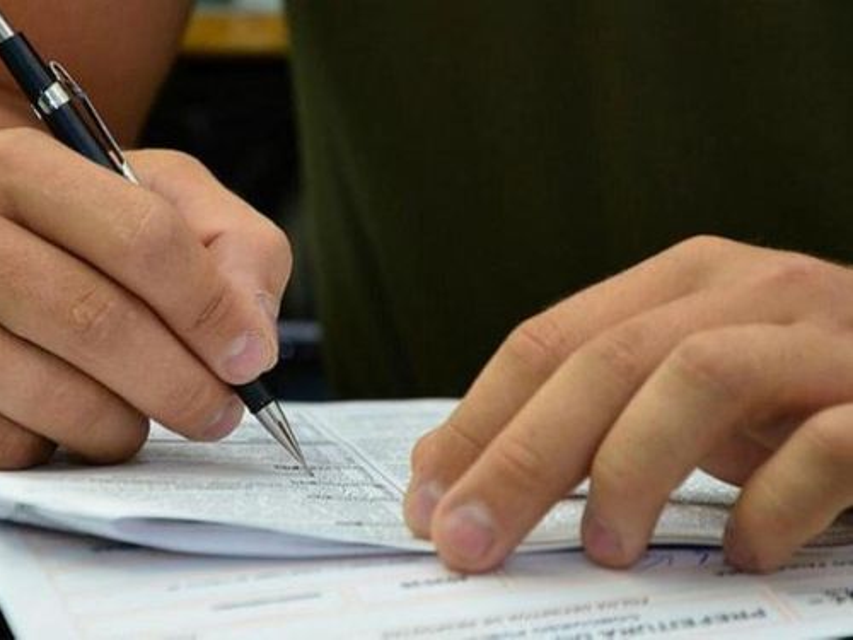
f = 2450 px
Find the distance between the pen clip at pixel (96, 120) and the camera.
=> approximately 60.0cm
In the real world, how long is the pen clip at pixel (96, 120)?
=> approximately 3.6cm
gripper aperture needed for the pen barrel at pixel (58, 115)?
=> approximately 0.9cm
